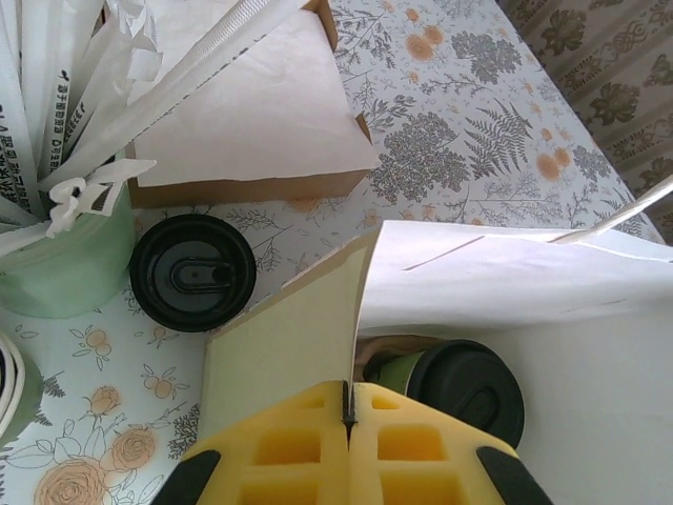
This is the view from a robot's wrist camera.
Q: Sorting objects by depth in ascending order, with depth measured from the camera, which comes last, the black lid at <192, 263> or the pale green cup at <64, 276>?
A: the black lid
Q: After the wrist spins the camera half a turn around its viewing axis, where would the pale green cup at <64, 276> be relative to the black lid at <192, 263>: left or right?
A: right
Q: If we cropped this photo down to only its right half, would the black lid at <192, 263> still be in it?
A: no
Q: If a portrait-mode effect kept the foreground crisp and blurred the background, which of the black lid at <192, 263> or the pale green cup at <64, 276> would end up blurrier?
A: the black lid
